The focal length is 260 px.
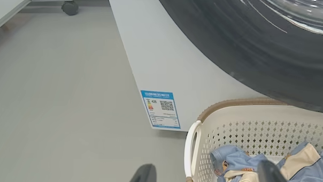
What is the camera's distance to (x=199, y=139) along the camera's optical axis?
43.3 cm

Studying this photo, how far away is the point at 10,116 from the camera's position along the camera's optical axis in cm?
75.7

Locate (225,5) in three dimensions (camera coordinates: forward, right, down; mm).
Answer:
(365, 85, -113)

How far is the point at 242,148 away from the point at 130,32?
11.96 inches

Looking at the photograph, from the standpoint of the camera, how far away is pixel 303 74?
0.368 m

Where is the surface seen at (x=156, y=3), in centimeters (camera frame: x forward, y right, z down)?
(42.0, -0.5, -12.6)

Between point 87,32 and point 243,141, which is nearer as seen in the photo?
point 243,141

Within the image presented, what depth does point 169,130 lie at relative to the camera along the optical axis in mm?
627

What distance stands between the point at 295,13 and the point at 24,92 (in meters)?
0.755

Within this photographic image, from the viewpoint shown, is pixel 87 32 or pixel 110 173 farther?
pixel 87 32

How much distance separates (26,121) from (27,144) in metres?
0.087

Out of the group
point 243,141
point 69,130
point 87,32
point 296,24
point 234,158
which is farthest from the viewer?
point 87,32

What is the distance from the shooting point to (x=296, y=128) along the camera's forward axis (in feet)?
1.513

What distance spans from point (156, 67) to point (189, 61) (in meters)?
0.064

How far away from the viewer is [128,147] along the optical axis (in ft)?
1.993

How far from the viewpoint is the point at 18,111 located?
0.770 m

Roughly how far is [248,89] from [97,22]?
31.93 inches

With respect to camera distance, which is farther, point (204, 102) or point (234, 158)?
point (204, 102)

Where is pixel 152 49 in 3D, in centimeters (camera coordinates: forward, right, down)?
(47.4, -1.4, -6.9)

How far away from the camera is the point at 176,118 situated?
1.840ft

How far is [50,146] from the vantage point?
2.134 feet

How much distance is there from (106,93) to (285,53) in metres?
0.525

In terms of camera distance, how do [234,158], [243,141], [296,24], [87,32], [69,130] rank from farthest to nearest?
[87,32] > [69,130] > [243,141] > [234,158] > [296,24]
